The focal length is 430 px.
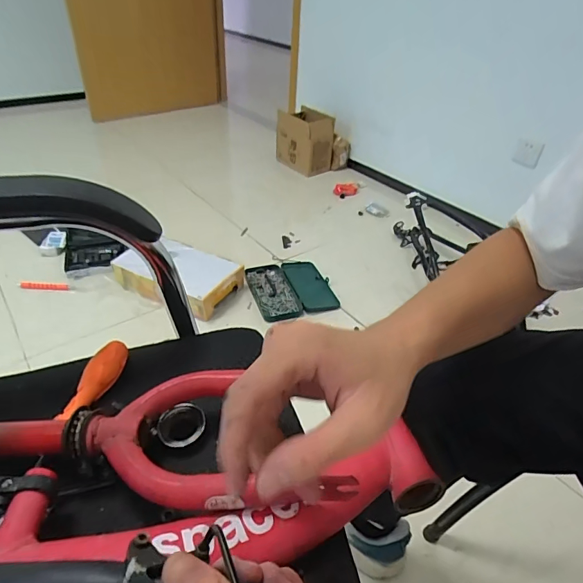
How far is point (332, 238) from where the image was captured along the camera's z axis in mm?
1631

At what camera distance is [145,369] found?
1.538 ft

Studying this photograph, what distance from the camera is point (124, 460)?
13.06 inches

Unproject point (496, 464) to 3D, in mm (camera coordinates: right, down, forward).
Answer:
(208, 176, 432)

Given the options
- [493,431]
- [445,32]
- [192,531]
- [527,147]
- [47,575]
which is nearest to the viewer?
[47,575]

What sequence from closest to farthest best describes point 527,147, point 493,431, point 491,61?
point 493,431
point 491,61
point 527,147

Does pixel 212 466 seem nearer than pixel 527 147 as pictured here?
Yes

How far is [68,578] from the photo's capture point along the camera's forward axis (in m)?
0.208

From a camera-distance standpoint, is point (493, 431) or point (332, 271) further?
point (332, 271)

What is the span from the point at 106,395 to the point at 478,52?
135.6 cm

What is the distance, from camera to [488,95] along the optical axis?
4.507ft

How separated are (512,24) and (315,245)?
0.873 metres

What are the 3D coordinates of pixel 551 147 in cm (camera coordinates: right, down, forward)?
(88.1, -48.7, 144.0)

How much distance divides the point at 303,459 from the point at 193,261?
3.990 ft

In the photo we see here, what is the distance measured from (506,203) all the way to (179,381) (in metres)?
1.510

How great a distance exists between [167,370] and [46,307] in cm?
95.4

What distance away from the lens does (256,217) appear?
1623 millimetres

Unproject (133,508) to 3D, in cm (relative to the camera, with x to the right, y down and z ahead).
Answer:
(-13.4, 18.3, 35.9)

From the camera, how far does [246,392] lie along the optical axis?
0.199 m

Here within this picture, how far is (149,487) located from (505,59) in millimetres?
1480

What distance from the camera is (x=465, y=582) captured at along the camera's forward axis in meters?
0.730

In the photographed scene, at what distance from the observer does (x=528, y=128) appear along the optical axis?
4.694ft

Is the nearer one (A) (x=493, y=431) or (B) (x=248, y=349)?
(A) (x=493, y=431)
